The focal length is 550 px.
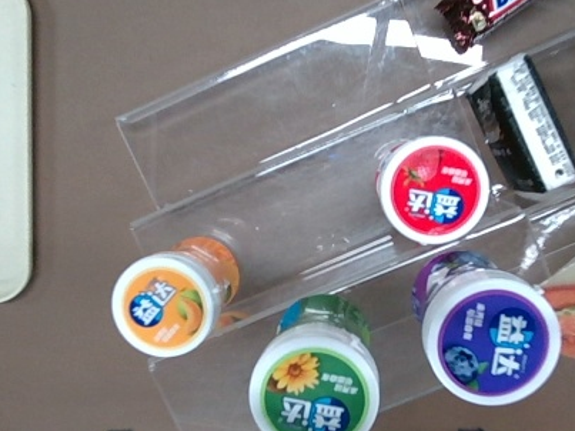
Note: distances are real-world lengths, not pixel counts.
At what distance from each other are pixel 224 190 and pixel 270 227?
4.8cm

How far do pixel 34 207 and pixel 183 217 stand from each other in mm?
126

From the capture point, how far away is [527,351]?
0.700 feet

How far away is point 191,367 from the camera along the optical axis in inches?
18.63

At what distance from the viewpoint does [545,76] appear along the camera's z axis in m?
0.412

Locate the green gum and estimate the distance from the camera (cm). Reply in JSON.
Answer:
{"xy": [314, 394], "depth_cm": 22.6}

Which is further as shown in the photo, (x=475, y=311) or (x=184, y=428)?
(x=184, y=428)

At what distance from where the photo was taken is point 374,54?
17.00 inches

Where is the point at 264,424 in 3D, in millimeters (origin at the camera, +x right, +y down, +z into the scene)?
(-10, 90, 234)

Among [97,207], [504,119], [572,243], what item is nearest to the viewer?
[504,119]

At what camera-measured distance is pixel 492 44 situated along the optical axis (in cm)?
41.8

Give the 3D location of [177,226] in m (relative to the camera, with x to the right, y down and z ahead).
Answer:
(-0.090, 0.009, 0.464)

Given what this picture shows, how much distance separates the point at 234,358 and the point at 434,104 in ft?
0.873

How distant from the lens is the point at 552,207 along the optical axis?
42.1 centimetres

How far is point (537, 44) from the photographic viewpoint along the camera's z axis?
0.414m

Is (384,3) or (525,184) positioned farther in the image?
(384,3)

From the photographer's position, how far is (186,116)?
1.492 ft

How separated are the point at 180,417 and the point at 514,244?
0.318 metres
